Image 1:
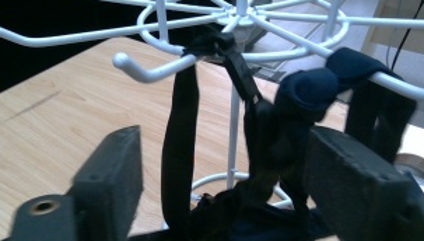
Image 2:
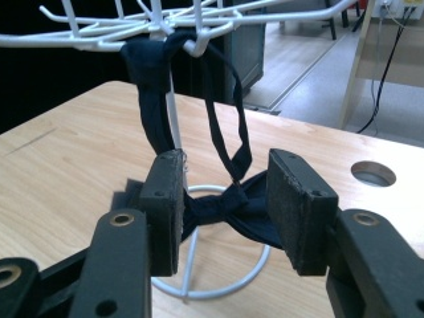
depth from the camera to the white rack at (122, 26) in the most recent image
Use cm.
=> About 16.7 cm.
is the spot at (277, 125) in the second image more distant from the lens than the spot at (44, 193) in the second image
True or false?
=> True
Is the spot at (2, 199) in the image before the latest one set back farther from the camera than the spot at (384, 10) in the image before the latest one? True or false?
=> False
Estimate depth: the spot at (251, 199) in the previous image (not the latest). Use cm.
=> That's 14.0 cm.
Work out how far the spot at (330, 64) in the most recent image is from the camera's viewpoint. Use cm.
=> Estimated at 232.8 cm.
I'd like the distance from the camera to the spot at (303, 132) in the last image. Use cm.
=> It's 43.7 cm away.
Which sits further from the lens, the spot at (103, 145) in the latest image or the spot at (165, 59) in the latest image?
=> It's the spot at (103, 145) in the latest image.
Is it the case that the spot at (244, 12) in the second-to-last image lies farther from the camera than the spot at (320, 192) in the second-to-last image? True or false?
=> True
